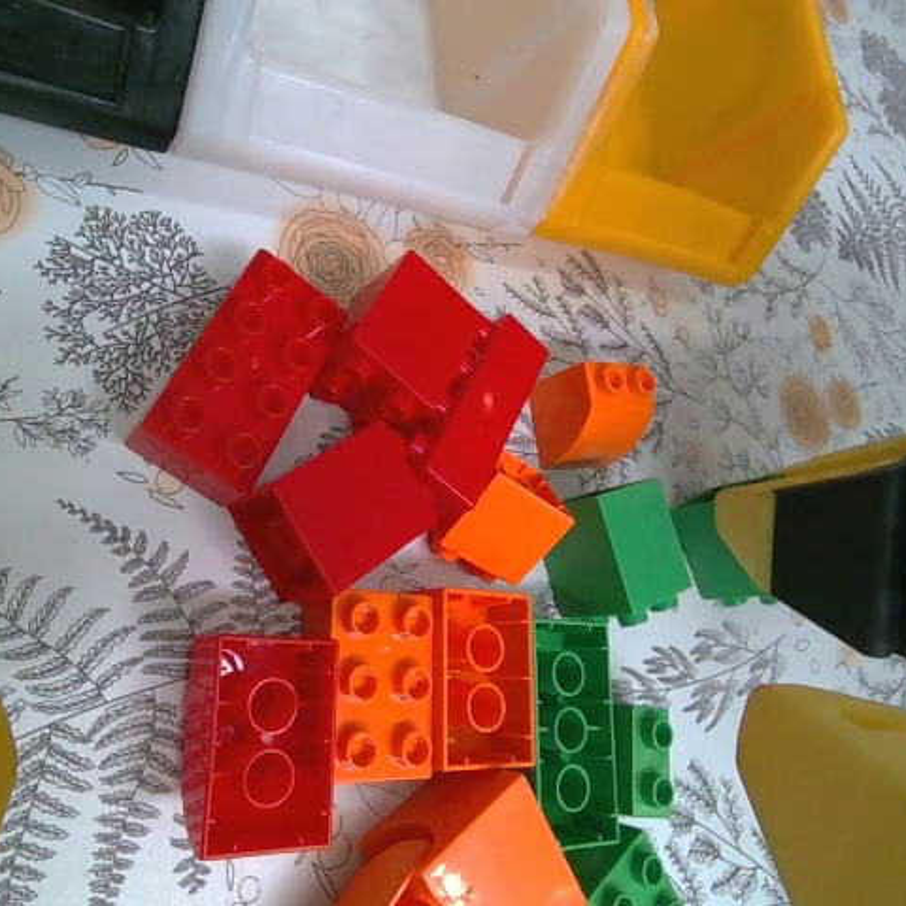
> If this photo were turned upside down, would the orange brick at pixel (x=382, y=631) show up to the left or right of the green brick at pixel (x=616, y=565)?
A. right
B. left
A. right
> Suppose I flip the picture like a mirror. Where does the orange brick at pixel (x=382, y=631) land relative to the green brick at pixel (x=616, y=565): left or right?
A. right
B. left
A. right
